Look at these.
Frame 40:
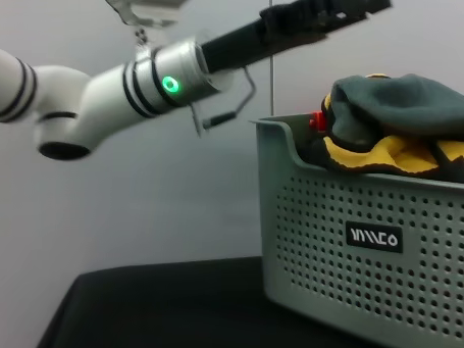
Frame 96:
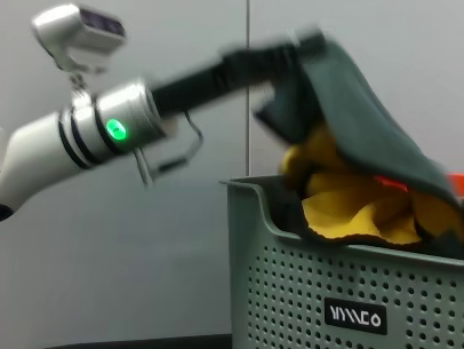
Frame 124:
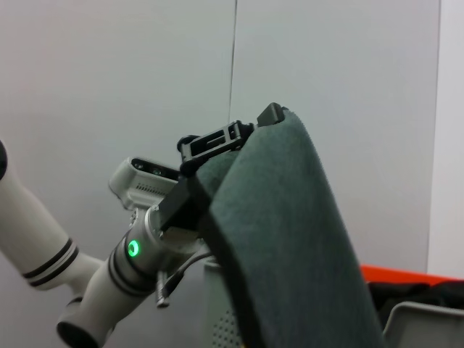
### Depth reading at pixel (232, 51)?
About 29.2 inches

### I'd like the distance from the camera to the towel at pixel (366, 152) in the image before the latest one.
About 19.0 inches

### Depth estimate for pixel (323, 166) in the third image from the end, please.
About 21.5 inches

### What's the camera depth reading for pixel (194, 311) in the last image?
About 28.5 inches

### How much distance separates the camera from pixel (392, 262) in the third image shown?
About 31.2 inches

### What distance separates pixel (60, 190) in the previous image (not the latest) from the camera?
About 29.8 inches

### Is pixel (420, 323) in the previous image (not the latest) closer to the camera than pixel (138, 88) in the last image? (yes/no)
Yes

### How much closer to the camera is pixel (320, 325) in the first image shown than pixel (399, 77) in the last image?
8.1 inches

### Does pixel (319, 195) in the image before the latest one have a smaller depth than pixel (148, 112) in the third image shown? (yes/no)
Yes

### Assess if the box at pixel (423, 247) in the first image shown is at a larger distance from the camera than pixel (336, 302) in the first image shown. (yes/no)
No

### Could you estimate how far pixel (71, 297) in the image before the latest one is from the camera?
About 30.5 inches

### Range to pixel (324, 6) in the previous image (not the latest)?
About 30.2 inches

